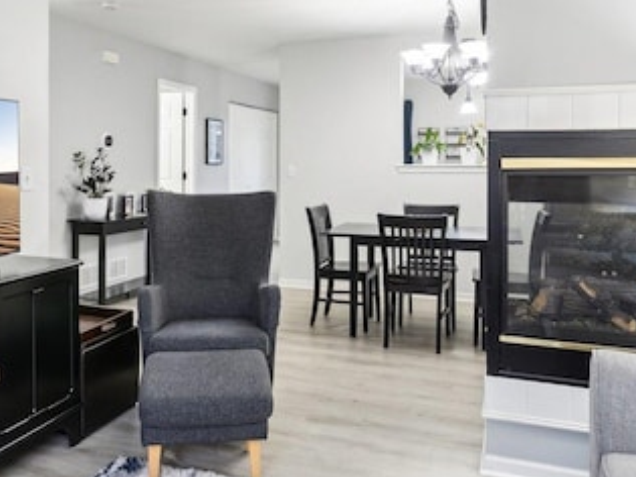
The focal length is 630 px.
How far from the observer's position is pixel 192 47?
6.39 metres

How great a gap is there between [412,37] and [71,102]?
3.13m

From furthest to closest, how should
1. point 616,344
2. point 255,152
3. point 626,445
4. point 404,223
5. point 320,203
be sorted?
point 255,152, point 320,203, point 404,223, point 616,344, point 626,445

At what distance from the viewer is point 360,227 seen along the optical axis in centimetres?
499

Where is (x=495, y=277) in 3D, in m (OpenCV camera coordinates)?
(0.71, 0.15, 2.61)

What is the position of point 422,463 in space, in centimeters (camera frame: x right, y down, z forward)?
(41, 89, 267)

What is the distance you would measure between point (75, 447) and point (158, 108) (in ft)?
14.5

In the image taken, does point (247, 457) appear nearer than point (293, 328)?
Yes

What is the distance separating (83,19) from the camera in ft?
16.6

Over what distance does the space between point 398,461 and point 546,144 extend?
1.40m

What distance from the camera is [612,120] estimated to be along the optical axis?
2.46m

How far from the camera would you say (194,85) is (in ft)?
23.6

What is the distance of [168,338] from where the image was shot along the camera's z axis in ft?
9.12

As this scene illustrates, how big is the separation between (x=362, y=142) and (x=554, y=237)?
11.5 feet

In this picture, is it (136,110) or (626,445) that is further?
(136,110)

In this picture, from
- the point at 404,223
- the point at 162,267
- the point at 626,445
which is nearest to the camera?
the point at 626,445

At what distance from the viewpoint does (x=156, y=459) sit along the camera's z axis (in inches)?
93.4

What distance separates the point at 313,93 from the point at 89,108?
212 cm

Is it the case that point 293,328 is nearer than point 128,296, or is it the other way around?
point 293,328

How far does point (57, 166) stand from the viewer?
16.4ft

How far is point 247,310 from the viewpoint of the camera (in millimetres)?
3089

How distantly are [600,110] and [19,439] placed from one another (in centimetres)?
259

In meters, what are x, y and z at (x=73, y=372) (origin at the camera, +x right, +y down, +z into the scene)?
(-1.08, 0.58, 2.75)
